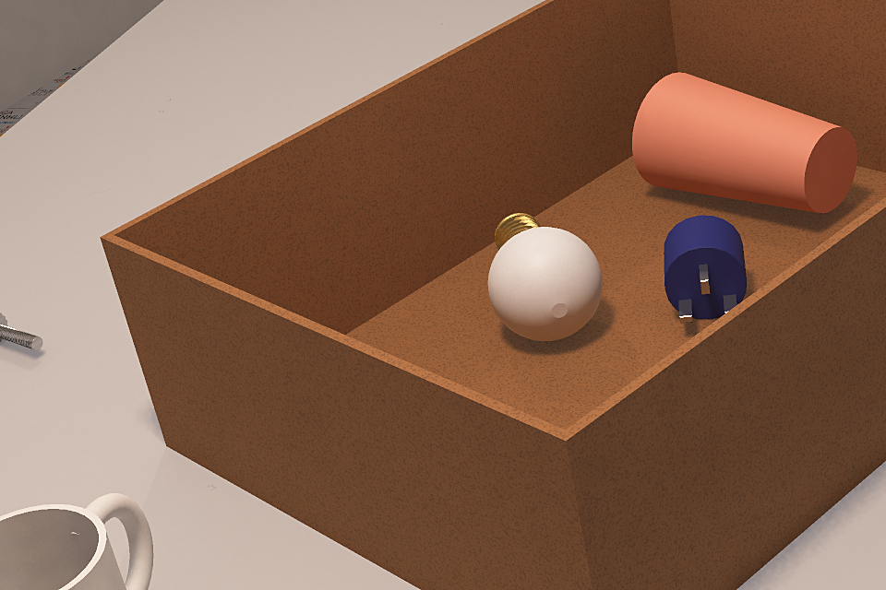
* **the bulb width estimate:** 56 mm
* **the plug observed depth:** 856 mm
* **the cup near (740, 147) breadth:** 55 mm
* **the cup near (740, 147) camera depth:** 927 mm
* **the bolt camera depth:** 973 mm
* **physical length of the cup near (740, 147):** 122 mm
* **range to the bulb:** 850 mm
